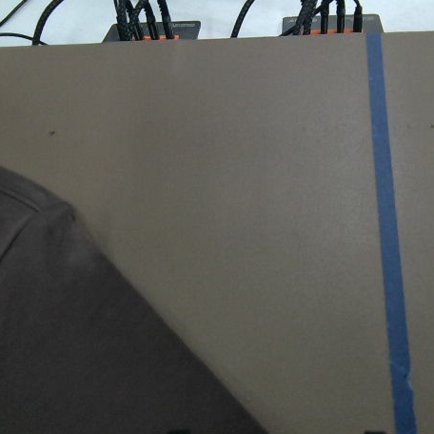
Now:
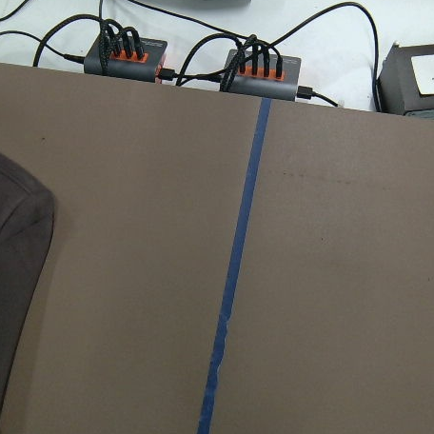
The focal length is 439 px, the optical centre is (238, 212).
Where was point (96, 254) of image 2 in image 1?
[155, 290]
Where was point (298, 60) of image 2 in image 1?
[375, 16]
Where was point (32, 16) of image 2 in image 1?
[26, 23]
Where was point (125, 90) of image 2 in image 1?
[165, 53]
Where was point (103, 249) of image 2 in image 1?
[165, 281]
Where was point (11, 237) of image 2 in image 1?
[13, 281]
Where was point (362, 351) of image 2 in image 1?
out of view
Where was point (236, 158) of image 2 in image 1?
[350, 115]
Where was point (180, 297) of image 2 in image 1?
[311, 342]
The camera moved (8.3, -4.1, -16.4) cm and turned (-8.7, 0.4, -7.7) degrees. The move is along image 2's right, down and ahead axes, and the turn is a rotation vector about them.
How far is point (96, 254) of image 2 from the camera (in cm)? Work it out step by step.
In image 1: (155, 290)
Lens distortion: small
Corrected for the turn = (155, 290) rotated by (8.7, -0.4, 7.7) degrees = (148, 211)
Disparity in x = 148 - 96 = 52 px
Pixels from centre = 148 - 238 = -90 px
Depth = (focal length * move right - pixels from centre * move ahead) / disparity = (439 * 8.3 - (-90) * (-16.4)) / 52 = (3643.7 - 1476) / 52 = 2167.7 / 52 = 41.7 cm
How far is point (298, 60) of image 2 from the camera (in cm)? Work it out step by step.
In image 1: (375, 16)
Lens distortion: small
Corrected for the turn = (375, 16) rotated by (8.7, -0.4, 7.7) degrees = (414, -47)
Disparity in x = 414 - 298 = 116 px
Pixels from centre = 414 - 238 = 176 px
Depth = (focal length * move right - pixels from centre * move ahead) / disparity = (439 * 8.3 - 176 * (-16.4)) / 116 = (3643.7 - (-2886.4)) / 116 = 6530.1 / 116 = 56.3 cm
